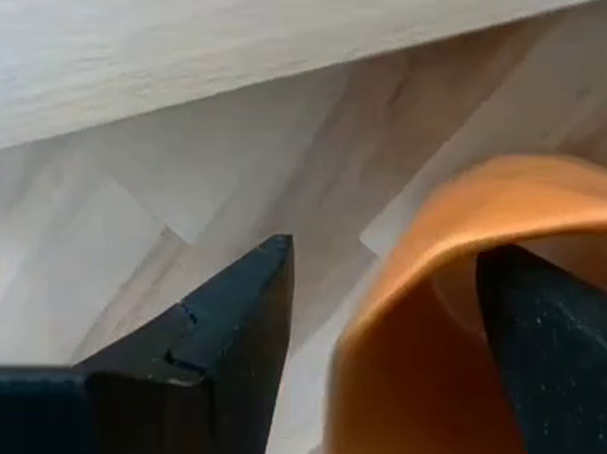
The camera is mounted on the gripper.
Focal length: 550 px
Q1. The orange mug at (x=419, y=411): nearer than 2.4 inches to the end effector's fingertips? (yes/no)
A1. Yes

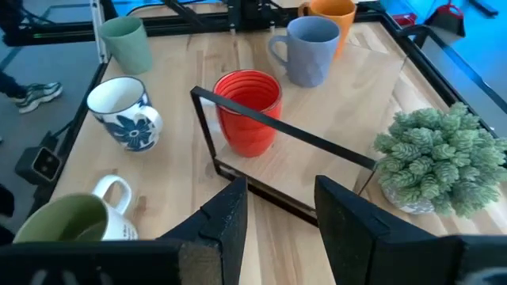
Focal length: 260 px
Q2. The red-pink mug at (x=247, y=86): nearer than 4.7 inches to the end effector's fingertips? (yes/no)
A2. No

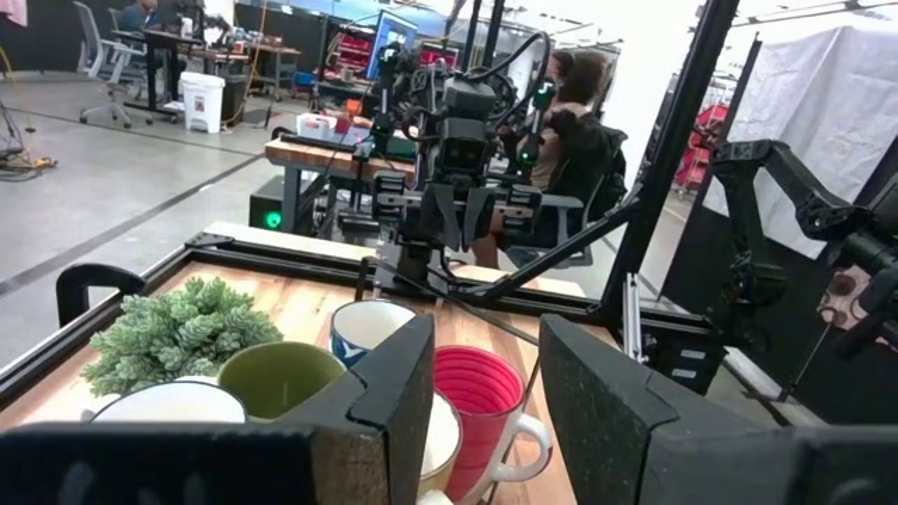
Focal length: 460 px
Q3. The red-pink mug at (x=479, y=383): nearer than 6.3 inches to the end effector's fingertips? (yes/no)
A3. No

